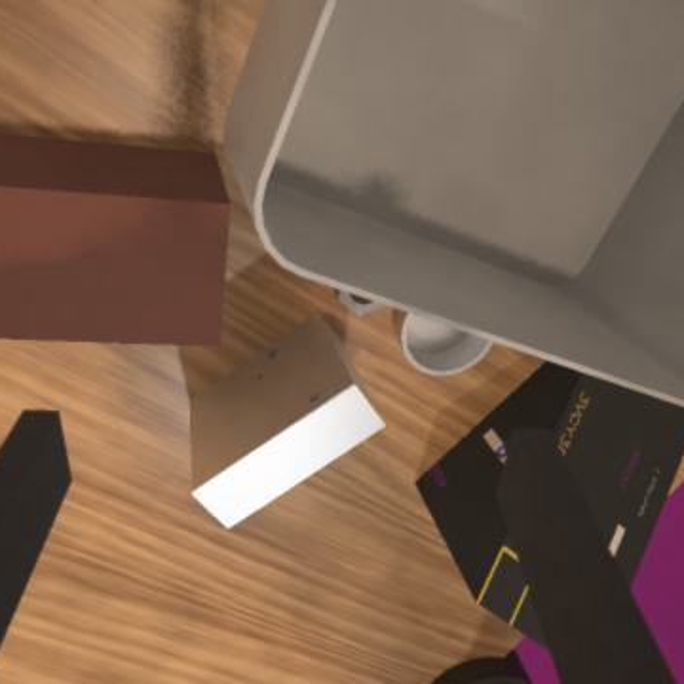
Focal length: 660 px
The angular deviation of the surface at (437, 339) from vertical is 90°.
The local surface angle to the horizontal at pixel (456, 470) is 90°.
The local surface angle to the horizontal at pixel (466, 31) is 0°.
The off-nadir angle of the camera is 29°.
